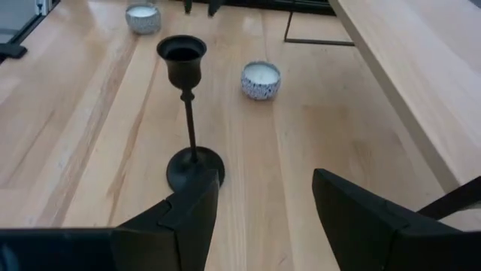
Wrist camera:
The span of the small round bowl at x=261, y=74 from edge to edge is 6cm.
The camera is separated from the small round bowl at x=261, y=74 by 36cm.
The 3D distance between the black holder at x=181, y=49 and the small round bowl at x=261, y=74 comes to 21cm.
